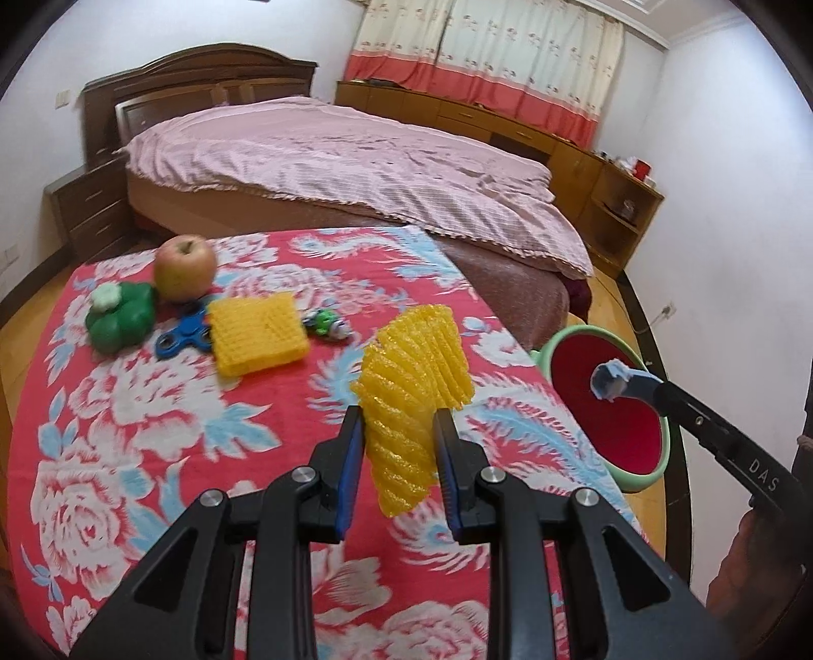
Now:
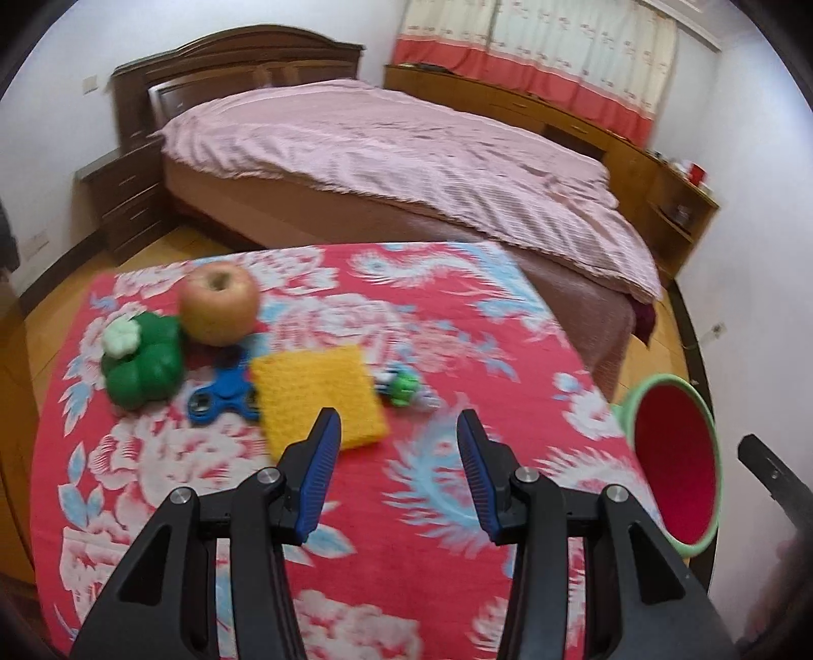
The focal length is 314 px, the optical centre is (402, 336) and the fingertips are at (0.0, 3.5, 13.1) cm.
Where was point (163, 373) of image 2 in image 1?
[139, 319]
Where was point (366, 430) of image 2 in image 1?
[292, 347]
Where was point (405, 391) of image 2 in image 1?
[326, 322]
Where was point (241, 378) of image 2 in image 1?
[199, 321]
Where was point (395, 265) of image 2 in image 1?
[326, 243]
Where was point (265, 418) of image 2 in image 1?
[216, 349]
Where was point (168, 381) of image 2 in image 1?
[142, 327]
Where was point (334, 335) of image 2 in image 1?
[273, 292]
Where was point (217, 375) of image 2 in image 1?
[180, 321]
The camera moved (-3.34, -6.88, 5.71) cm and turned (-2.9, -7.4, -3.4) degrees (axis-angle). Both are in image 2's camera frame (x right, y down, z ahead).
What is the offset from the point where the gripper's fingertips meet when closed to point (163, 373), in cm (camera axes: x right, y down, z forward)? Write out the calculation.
In image 1: (139, 319)
Lens distortion: too large to triangulate
Depth ≈ 18.6 cm
Right of the camera ≈ -18.2 cm
Down from the camera ≈ 2.8 cm
Offset = (right, down, depth) - fingertips = (-18.2, 2.8, 18.6) - (0.0, 3.5, 13.1) = (-18.2, -0.7, 5.5) cm
Is that point where the fingertips would close? no
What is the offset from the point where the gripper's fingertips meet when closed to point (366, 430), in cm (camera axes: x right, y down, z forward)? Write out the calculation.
In image 1: (292, 347)
Lens distortion: small
Corrected for the turn = (292, 347) rotated by (2.9, 7.4, 3.4) degrees = (336, 326)
Disparity in y = 326 - 430 = -104 px
Pixels from centre = 326 - 336 = -10 px
Depth = (focal length * move down - pixels from centre * move ahead) / disparity = (314 * (-6.88) - (-10) * 5.71) / (-104) = (-2160.32 - (-57.1)) / (-104) = -2103.22 / (-104) = 20.2 cm
Right of the camera ≈ -2.4 cm
Down from the camera ≈ 6.3 cm
Offset = (right, down, depth) - fingertips = (-2.4, 6.3, 20.2) - (0.0, 3.5, 13.1) = (-2.4, 2.8, 7.1) cm
Is that point where the fingertips would close? no
